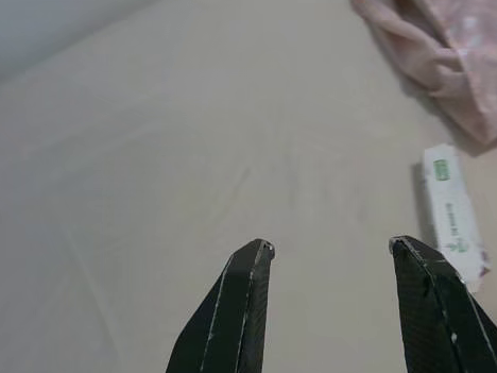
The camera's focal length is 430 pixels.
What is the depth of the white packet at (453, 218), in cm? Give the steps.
Actual span ~ 4.2 cm
Endpoints: (430, 225), (473, 213)
Span in the image = sqrt((473 - 430)**2 + (225 - 213)**2) = 45 px
Depth = focal length * actual span / span in the image = 430 * 4.2 / 45 = 40.1 cm
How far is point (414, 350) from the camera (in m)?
0.09
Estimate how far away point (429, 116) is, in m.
0.48
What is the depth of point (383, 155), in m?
0.47
